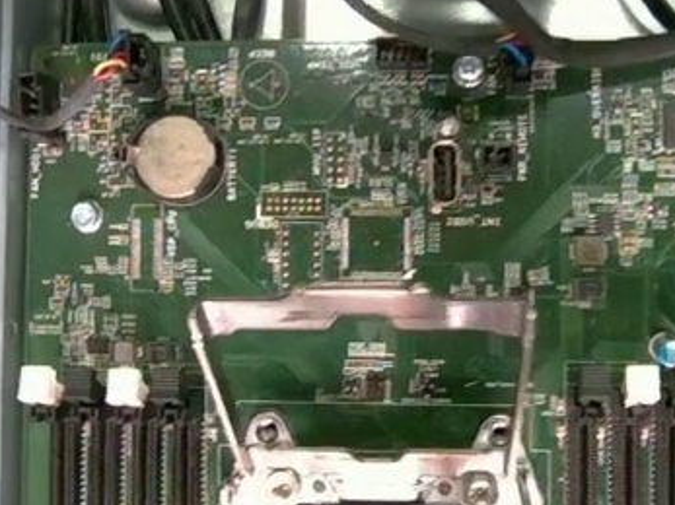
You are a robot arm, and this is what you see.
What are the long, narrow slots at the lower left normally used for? They normally hold memory modules for the computer.
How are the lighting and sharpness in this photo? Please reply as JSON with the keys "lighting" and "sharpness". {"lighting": "bright, with glare on the shiny metal parts", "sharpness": "somewhat soft, with most small printed text hard to read"}
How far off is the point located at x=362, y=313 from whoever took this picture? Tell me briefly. That's 186 mm.
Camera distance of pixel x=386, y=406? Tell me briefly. 185 mm from the camera.
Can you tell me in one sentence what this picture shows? It shows a close view from above of a green computer circuit board with a metal processor bracket, a round coin-cell battery, memory slots and some dark cables along the top.
